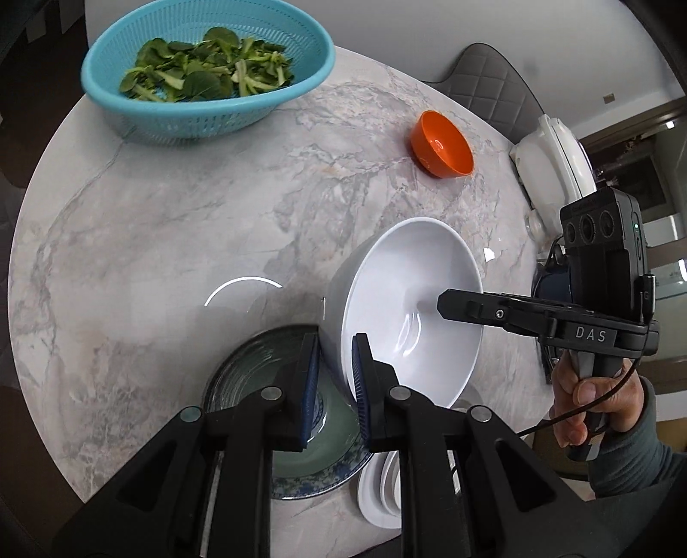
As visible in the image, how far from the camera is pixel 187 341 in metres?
0.194

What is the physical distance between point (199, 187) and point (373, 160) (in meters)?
0.210

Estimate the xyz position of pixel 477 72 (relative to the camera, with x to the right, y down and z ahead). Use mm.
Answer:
(528, -749, 654)

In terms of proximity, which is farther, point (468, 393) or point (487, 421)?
point (468, 393)

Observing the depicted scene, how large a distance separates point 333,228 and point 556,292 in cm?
49.5

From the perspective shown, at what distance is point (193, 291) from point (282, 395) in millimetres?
164

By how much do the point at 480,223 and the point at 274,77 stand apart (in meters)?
0.383

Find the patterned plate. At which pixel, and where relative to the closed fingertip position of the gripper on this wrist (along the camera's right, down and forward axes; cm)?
(301,468), offset (-2.8, 13.1, 5.6)

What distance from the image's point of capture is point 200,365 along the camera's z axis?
0.196 meters

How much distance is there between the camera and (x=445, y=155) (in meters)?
0.366

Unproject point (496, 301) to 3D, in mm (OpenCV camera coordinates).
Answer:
(98, 15, 140)

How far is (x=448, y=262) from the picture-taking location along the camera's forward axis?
6.18 inches

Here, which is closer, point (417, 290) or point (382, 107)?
point (417, 290)

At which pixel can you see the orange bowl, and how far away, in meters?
(442, 144), 0.363 meters

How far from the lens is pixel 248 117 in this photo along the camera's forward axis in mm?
197

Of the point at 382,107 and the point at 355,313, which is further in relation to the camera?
the point at 382,107

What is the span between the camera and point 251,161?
24.3cm

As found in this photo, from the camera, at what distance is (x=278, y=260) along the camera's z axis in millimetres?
241

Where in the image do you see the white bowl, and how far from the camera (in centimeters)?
[412, 309], 16.8 centimeters

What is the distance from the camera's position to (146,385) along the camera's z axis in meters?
0.170
